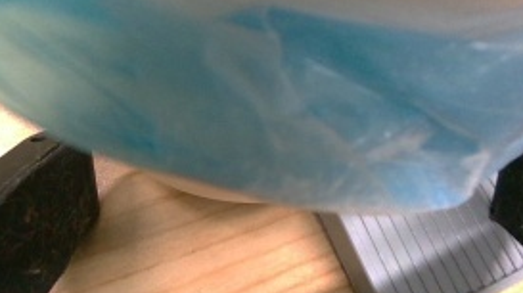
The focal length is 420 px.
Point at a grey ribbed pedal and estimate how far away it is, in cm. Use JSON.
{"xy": [430, 259], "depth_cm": 9.4}
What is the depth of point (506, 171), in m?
0.084
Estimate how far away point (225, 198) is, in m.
0.098
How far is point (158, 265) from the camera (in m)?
0.093
